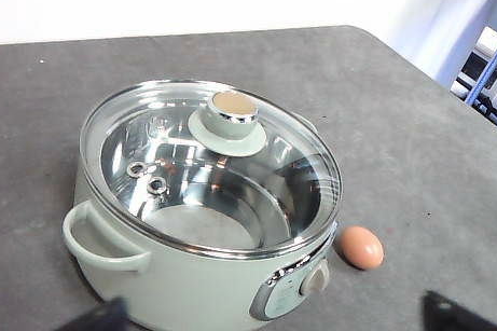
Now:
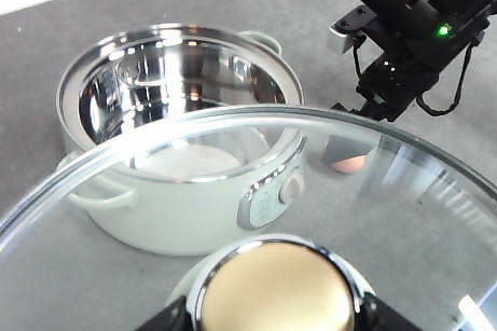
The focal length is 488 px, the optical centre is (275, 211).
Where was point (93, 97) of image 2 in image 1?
[120, 142]
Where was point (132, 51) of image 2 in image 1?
[172, 105]
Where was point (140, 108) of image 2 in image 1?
[163, 164]
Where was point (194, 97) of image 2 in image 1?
[220, 165]
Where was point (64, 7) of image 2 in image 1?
[92, 49]
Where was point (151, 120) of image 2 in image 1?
[170, 178]
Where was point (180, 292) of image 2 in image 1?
moved
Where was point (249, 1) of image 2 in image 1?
[276, 82]
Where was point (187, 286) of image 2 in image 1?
moved
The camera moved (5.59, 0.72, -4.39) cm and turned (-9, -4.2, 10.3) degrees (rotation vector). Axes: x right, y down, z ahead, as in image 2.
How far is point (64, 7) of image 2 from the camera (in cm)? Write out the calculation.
Match in image 1: (92, 49)
Lens distortion: small
Without the rotation = (92, 49) rotated by (9, 4.2, -10.3) degrees = (88, -1)
Parallax in x = 88 - 64 = 24 px
Pixels from centre = 88 - 275 = -187 px
Depth = (focal length × move right - pixels from centre × move ahead) / parallax = (488 × 5.59 - (-187) × (-4.39)) / 24 = (2727.92 - 820.93) / 24 = 1906.99 / 24 = 79.5 cm
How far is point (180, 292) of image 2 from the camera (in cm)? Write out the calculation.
Match in image 1: it moved, so can't triangulate
Depth by eye ≈ 14.1 cm
